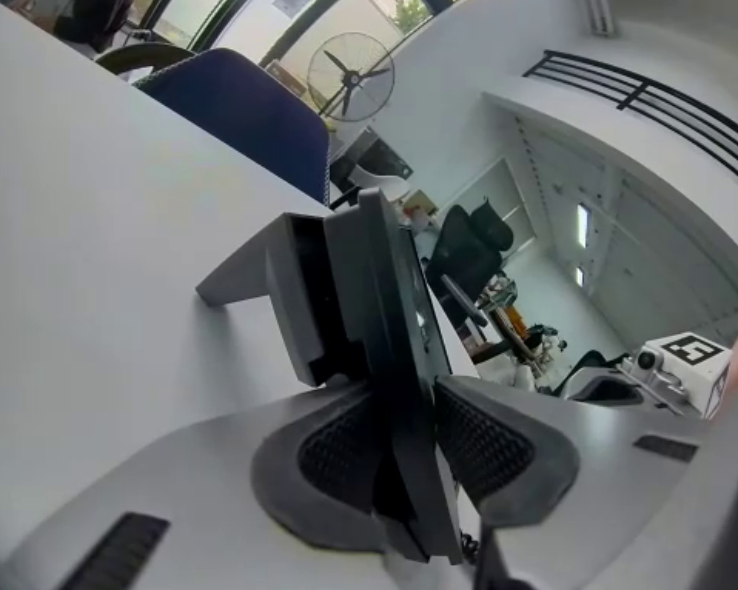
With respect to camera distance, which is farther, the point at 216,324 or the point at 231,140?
the point at 231,140

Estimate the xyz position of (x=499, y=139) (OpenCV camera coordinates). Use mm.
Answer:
(1981, -2409, 2754)

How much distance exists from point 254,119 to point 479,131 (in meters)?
3.572

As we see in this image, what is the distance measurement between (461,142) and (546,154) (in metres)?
1.353

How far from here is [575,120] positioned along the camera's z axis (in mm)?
1297

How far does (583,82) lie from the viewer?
51.98 inches

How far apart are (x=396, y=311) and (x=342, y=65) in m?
2.244

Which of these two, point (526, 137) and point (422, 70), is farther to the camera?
point (526, 137)

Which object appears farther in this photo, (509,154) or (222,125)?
(509,154)

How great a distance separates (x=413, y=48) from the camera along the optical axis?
171.7 centimetres

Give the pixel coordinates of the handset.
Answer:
(382, 333)

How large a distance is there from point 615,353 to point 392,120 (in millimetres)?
5854

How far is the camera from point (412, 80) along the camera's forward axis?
2.027 meters

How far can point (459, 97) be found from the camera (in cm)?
222.2

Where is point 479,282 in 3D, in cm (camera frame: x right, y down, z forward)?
(60.3, -5.8, 118.0)

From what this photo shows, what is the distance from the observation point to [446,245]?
1010mm

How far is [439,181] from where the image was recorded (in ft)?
10.607

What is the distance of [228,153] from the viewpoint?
0.231 m
